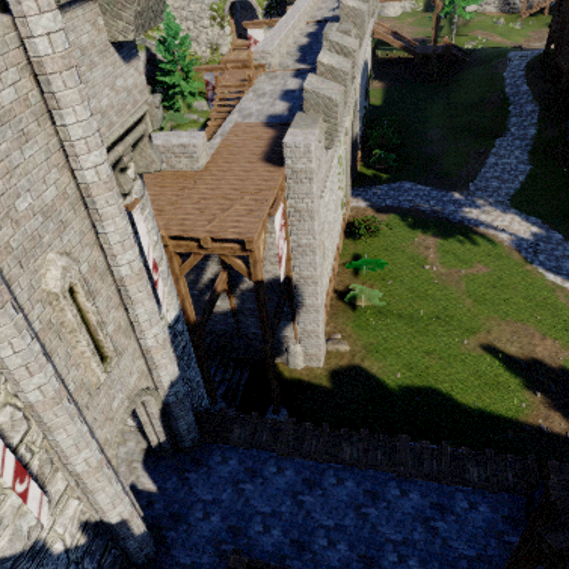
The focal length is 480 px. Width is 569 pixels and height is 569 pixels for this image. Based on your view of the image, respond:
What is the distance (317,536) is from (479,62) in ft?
160

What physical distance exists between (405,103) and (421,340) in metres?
30.8

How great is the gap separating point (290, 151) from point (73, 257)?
9.58 metres

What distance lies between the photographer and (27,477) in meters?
6.88

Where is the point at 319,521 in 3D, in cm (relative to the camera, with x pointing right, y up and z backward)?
(75, -550, -1125)

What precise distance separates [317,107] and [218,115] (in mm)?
7711

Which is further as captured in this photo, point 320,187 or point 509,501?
point 320,187

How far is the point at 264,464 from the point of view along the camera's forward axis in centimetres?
1244

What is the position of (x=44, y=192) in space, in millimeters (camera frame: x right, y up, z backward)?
(-3695, 1408, -7131)

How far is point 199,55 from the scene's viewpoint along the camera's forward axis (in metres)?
44.5

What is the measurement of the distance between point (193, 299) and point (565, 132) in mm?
29373

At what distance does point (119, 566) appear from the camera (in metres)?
10.3

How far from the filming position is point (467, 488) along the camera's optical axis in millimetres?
11687

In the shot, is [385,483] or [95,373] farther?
[385,483]

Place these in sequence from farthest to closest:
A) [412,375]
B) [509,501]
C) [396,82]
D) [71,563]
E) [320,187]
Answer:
1. [396,82]
2. [412,375]
3. [320,187]
4. [509,501]
5. [71,563]

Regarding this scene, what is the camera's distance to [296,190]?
16682mm

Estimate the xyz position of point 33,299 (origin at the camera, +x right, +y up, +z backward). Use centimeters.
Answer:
(-383, -23, -706)

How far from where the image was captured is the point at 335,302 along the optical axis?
25.9 metres

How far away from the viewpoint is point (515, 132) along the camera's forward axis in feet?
121

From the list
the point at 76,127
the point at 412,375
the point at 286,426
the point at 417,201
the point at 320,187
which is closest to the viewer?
the point at 76,127

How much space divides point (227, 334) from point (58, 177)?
15363 mm

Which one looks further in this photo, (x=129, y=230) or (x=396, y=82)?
(x=396, y=82)

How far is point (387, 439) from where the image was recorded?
12754mm
